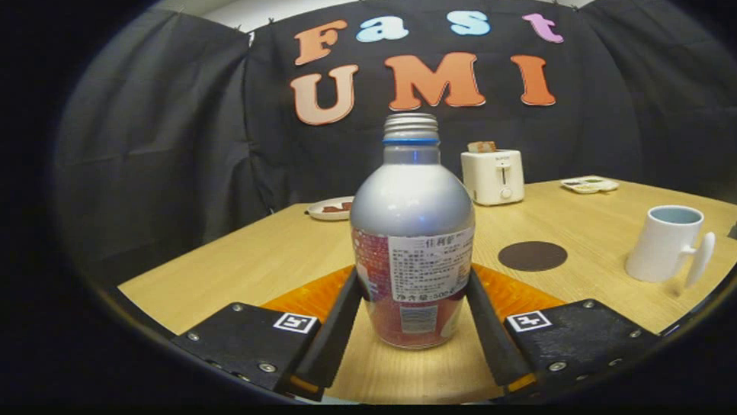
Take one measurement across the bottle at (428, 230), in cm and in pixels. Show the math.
Physical size ≈ 5.6 cm
Opposite edges: (352, 230), (473, 230)
Size in pixels = 473 − 352 = 121 px
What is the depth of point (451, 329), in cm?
12.9
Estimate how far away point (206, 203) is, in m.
0.772
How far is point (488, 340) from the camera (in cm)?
7.7
